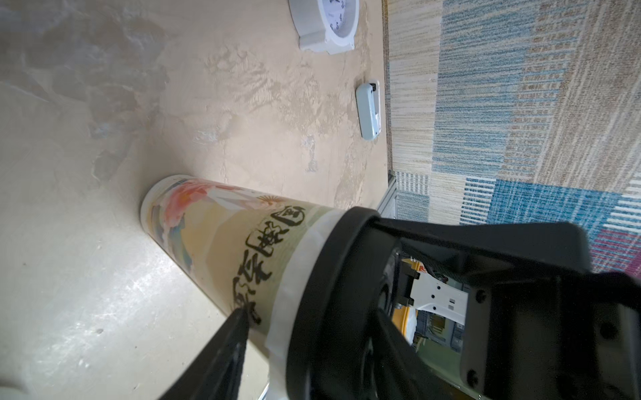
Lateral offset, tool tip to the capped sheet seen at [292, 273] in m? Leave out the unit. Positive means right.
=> -0.007
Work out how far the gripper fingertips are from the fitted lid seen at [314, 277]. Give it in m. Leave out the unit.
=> 0.024
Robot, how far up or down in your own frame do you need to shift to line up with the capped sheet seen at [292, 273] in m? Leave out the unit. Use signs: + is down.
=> -0.023
